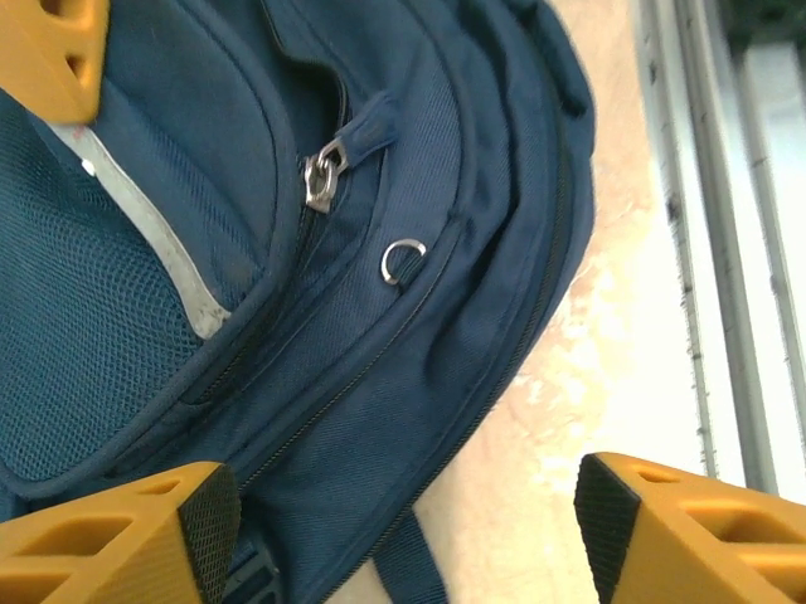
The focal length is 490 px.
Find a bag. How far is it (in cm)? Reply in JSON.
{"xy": [365, 198], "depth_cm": 14.6}
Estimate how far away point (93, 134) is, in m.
0.12
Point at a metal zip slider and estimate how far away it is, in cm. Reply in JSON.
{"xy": [370, 131], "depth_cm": 14.4}
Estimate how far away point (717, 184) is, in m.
0.23
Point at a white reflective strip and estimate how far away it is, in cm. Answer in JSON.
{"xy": [205, 313], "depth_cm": 12.7}
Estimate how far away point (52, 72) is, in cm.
10.4
